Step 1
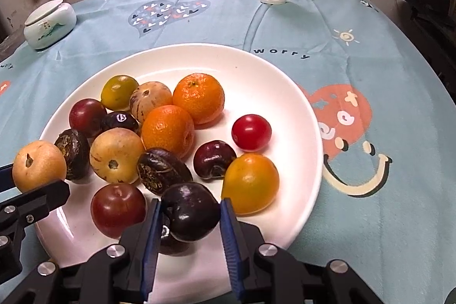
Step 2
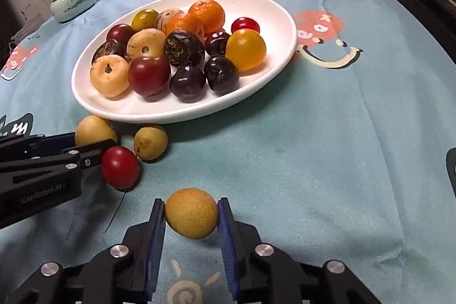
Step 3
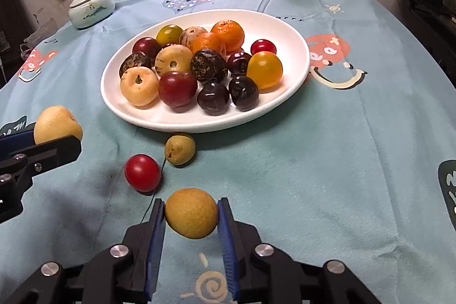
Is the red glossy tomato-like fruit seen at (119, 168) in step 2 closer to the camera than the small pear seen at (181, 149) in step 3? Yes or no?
Yes
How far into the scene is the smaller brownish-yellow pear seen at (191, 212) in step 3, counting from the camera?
Around 0.107 m
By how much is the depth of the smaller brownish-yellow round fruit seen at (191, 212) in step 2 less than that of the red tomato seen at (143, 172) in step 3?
0.088 m
